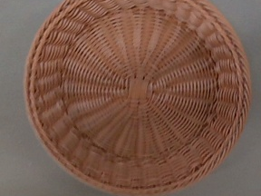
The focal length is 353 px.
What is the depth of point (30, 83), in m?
0.449
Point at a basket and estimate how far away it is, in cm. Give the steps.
Pixel: (139, 84)
Opposite edges: (24, 86), (250, 86)
Size in the image = 250 − 24 = 226 px
Physical size ≈ 28.8 cm
Depth = focal length × physical size ÷ size in the image = 353 × 28.8 ÷ 226 = 45.0 cm
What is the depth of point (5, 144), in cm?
53.4
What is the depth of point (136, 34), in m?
0.472
